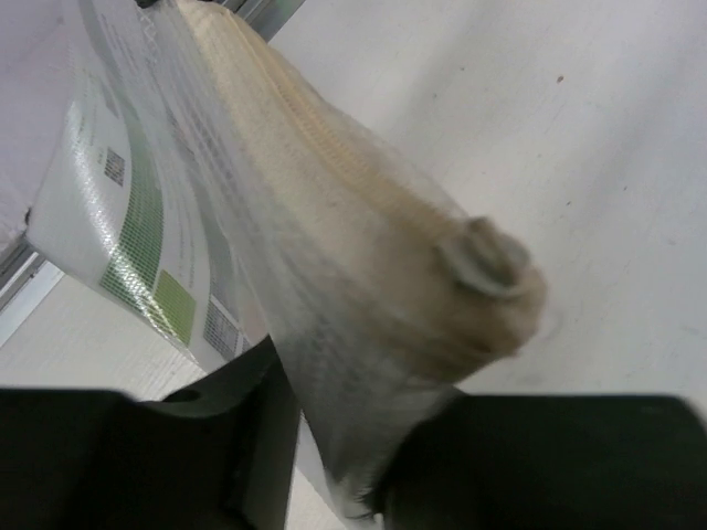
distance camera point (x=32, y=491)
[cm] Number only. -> 3.1
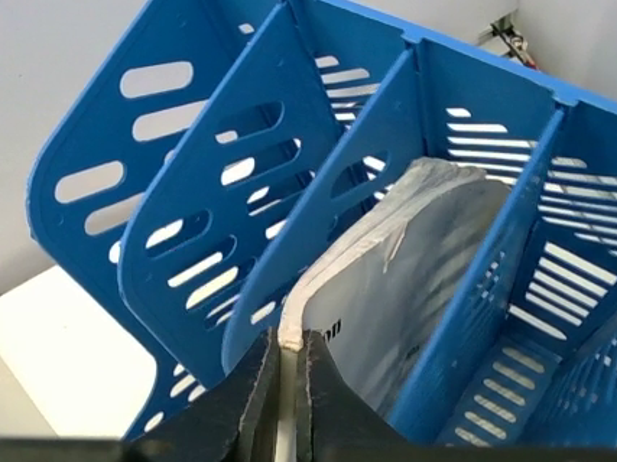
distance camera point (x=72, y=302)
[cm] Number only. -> 54.1
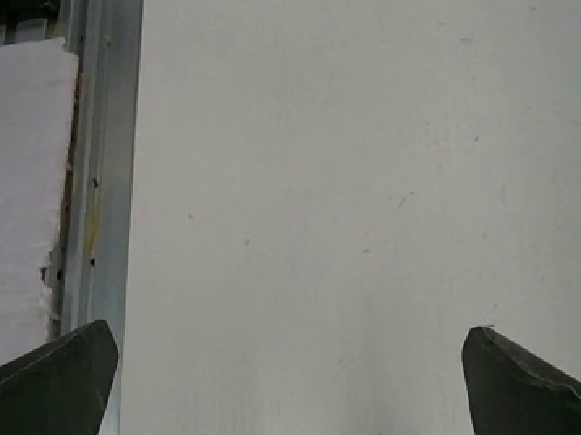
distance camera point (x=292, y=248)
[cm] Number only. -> 34.6
